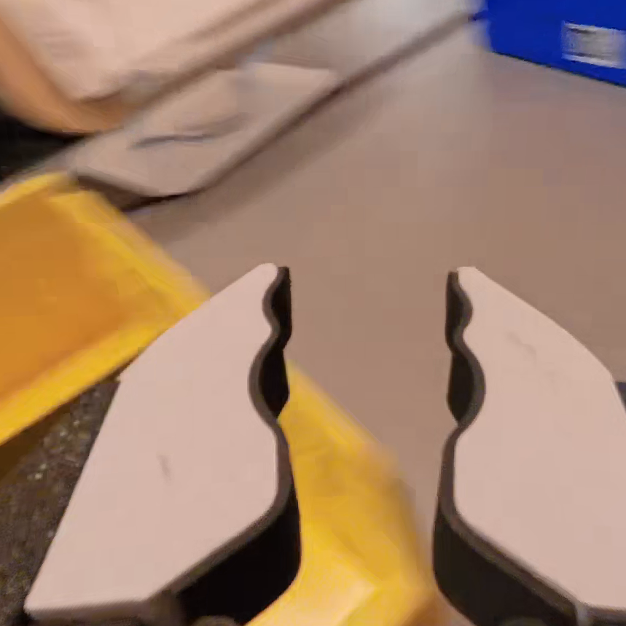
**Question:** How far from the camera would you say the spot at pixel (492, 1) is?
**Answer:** about 0.511 m

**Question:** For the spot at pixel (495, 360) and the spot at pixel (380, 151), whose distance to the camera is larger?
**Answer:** the spot at pixel (380, 151)

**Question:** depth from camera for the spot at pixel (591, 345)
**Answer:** about 0.292 m

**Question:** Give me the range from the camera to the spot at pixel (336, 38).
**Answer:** about 0.662 m

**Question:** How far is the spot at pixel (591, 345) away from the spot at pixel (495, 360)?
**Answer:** about 0.231 m

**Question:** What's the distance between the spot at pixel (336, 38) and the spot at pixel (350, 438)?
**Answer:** about 0.594 m

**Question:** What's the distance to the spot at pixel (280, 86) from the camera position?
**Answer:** about 0.597 m

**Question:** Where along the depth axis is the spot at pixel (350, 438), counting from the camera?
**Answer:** about 0.177 m

